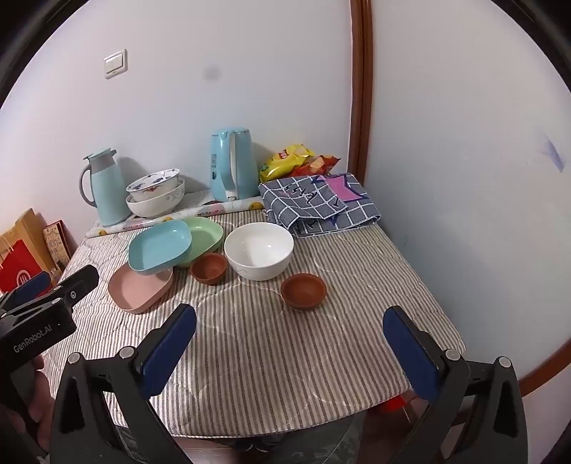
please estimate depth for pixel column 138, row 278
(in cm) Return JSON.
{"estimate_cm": 37.9}

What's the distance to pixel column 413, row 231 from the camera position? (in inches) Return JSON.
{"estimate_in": 21.6}

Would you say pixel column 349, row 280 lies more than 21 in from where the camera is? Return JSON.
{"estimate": false}

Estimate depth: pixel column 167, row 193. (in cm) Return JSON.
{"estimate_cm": 51.4}

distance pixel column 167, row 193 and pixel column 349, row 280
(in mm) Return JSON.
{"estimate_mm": 497}

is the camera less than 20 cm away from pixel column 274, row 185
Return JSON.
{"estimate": false}

